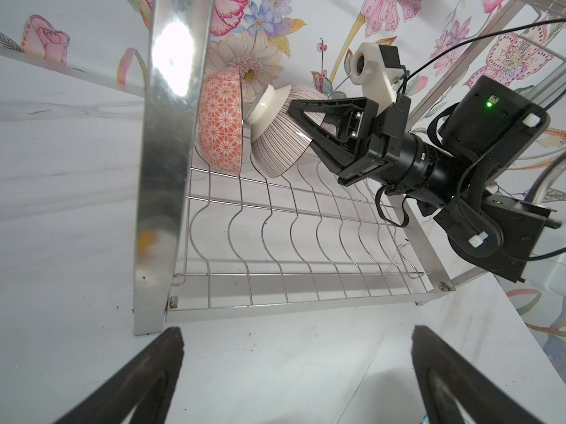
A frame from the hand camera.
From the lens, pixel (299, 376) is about 24.5 cm away.
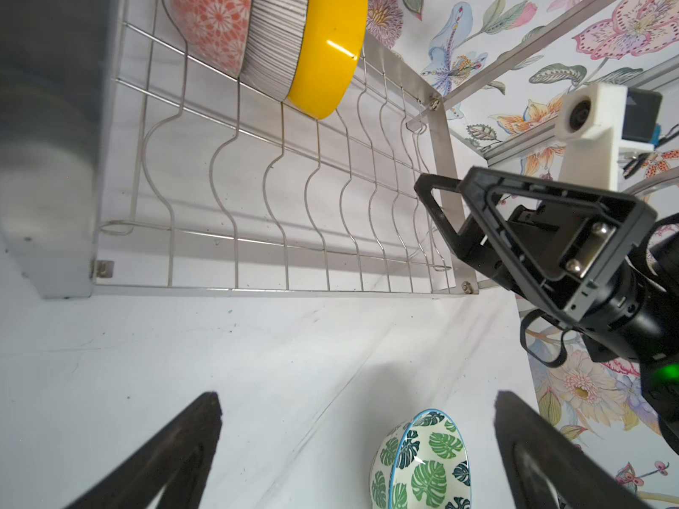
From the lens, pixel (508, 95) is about 55.4 cm away.
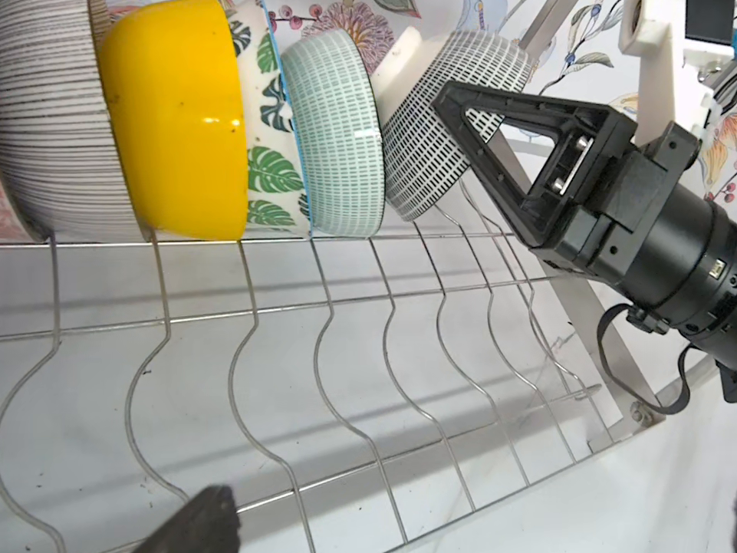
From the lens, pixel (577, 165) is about 20.2 cm away.
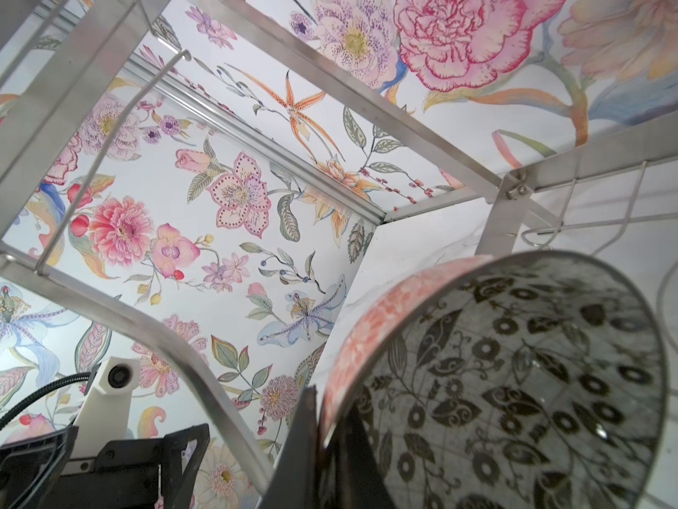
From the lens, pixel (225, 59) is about 43.3 cm away.
